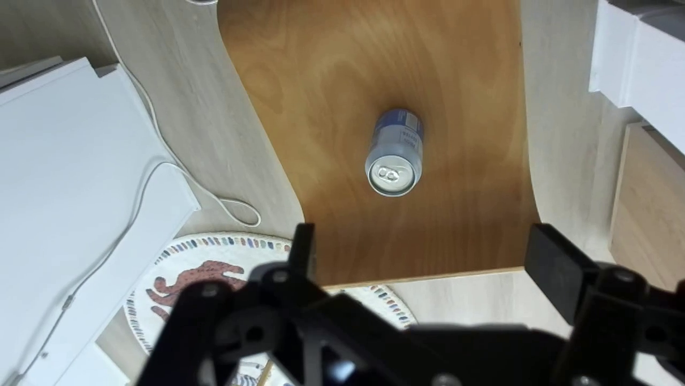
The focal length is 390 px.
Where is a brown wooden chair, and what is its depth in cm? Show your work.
Location: (455, 236)
Edges: (271, 143), (525, 121)
Size in pixels = sqrt((525 - 271)^2 + (143 - 121)^2) = 255 px
Physical size ≈ 35.8 cm
Distance = focal length * physical size / size in pixels = 390 * 35.8 / 255 = 54.8 cm
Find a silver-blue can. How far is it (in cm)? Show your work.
Location: (396, 153)
Edges: (369, 152), (422, 153)
Size in pixels = sqrt((422 - 369)^2 + (153 - 152)^2) = 53 px
Physical size ≈ 6.5 cm
Distance = focal length * physical size / size in pixels = 390 * 6.5 / 53 = 47.8 cm
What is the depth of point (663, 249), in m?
0.973
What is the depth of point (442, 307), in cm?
160.5
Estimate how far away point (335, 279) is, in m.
0.617
